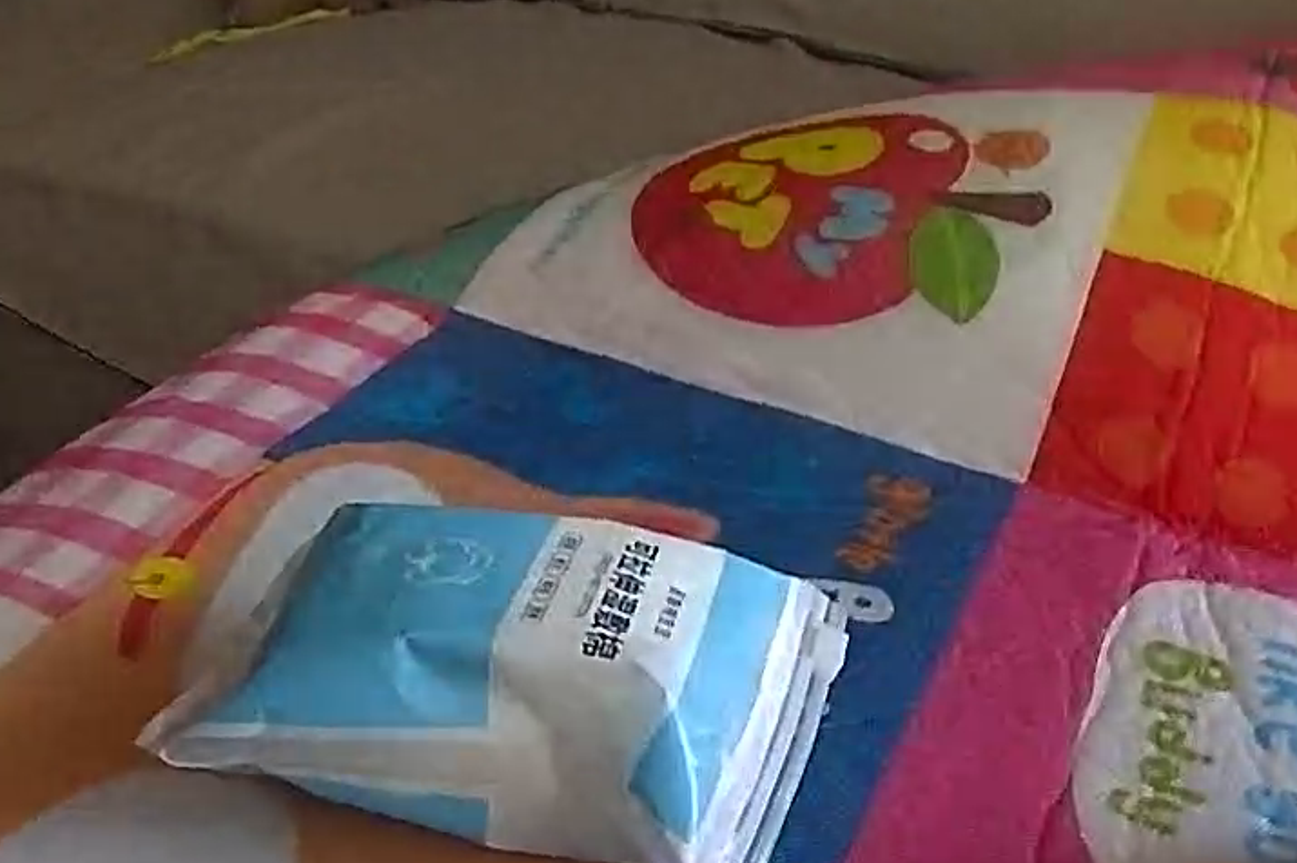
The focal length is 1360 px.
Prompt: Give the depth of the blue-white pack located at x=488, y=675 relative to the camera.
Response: The depth is 24.4 cm.

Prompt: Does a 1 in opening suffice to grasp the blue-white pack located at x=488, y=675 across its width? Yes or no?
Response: No

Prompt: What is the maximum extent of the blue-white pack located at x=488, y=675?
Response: It measures roughly 11.4 cm.

